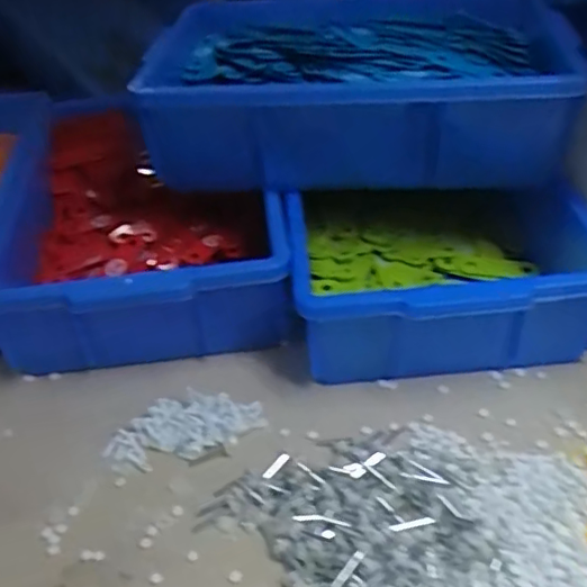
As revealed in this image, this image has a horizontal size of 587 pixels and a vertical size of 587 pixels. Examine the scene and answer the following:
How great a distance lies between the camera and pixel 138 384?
52.9cm

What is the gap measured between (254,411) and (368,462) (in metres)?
0.10

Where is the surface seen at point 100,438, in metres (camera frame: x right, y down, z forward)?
(-0.146, 0.109, 0.495)

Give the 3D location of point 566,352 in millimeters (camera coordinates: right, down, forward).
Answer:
(217, 47, 515)

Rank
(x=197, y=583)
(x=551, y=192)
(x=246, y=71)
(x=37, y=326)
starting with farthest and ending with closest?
(x=246, y=71)
(x=551, y=192)
(x=37, y=326)
(x=197, y=583)

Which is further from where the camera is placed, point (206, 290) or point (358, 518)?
point (206, 290)

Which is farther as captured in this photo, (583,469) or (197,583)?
(583,469)

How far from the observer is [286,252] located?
1.632ft

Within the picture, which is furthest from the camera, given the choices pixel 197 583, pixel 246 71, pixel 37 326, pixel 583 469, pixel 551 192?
pixel 246 71

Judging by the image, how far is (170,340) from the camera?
1.756 ft

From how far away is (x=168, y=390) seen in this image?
1.693 feet

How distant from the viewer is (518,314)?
46.9 centimetres

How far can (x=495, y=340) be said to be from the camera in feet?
1.62

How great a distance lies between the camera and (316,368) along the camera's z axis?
0.50 metres

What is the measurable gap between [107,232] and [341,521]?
37.0 cm

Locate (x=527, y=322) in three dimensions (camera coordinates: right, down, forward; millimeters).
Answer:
(172, 21, 476)

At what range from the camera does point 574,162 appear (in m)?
0.52

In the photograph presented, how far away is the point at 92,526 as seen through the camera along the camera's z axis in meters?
0.44

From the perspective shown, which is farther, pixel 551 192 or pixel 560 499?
pixel 551 192

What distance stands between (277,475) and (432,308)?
161 millimetres

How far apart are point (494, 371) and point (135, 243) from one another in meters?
0.34

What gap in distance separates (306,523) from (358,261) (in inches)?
10.34

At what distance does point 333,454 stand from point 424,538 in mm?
93
